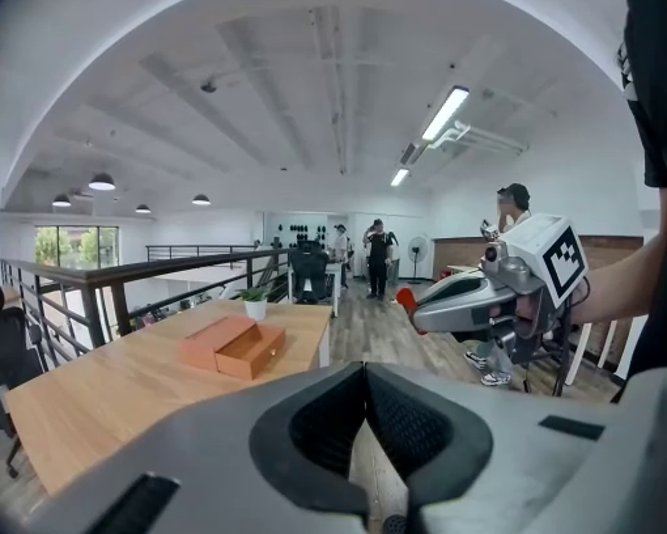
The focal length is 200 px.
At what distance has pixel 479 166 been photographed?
3.243 meters

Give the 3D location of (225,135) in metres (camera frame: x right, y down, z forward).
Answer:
(-2.536, -2.948, 3.828)

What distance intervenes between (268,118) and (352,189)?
303.6 cm

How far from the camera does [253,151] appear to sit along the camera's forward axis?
15.952 feet

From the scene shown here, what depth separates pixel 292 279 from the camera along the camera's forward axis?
296.5 cm

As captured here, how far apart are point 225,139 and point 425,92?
4526 millimetres

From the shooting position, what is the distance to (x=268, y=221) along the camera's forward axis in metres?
5.973

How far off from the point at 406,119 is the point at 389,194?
8.988 feet

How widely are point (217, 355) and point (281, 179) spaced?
20.097 feet

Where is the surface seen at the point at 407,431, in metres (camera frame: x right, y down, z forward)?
(0.028, 0.068, 0.064)

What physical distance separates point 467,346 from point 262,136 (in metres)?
5.778

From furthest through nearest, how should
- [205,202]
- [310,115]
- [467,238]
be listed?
[205,202]
[467,238]
[310,115]

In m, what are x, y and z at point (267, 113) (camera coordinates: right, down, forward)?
(-1.412, -3.051, 3.352)

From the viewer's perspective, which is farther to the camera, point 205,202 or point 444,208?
point 205,202

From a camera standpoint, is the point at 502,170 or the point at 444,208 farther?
the point at 444,208

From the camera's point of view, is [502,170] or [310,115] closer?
[502,170]

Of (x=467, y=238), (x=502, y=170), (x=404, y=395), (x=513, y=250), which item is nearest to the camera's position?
(x=404, y=395)

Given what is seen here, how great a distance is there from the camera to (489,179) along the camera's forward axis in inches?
116.65

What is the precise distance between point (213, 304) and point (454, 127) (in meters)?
3.565

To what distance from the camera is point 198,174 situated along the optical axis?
5.693 metres

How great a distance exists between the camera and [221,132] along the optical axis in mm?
3725

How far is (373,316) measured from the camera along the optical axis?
10.430ft

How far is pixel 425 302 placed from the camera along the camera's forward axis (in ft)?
0.671
